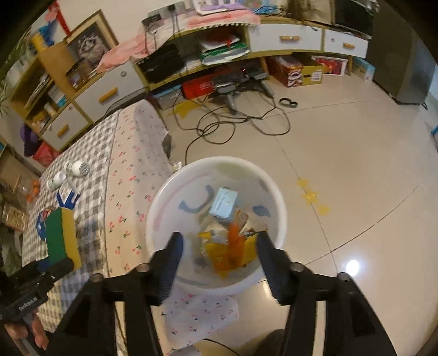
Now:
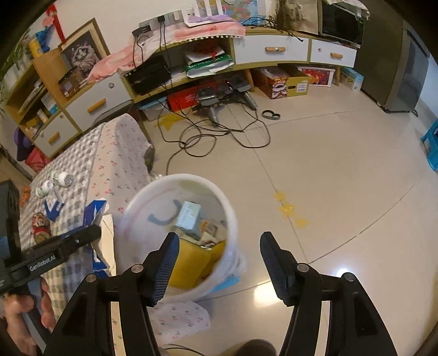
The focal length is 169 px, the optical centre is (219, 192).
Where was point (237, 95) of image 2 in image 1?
[253, 83]
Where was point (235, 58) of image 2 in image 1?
[250, 46]
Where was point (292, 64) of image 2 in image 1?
[306, 53]
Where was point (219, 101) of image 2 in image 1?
[236, 88]
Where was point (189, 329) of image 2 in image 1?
[221, 322]
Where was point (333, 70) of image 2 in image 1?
[346, 60]
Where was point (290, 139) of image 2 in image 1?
[309, 127]
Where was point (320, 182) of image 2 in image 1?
[340, 170]
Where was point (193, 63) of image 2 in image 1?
[208, 50]
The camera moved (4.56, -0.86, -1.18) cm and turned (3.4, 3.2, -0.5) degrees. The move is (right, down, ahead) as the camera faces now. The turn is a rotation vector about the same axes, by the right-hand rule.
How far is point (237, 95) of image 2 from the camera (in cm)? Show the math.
Same point in image 1: (253, 83)
Lens distortion: too large to triangulate
Depth ≈ 76.9 cm
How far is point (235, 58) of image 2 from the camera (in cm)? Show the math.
Same point in image 1: (250, 46)
Lens distortion: too large to triangulate
Depth ≈ 63.8 cm
